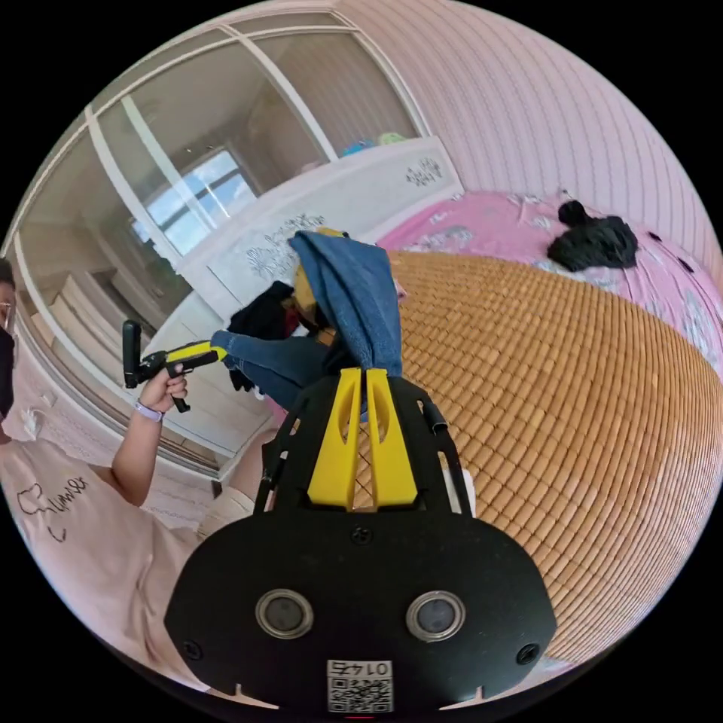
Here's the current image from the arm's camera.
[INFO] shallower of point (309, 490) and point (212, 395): point (309, 490)
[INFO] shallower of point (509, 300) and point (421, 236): point (509, 300)
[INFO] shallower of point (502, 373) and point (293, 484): point (293, 484)
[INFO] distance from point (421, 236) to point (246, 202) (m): 0.97
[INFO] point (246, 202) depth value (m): 0.78
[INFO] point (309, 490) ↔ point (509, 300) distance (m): 0.70
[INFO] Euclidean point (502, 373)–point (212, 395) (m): 1.54
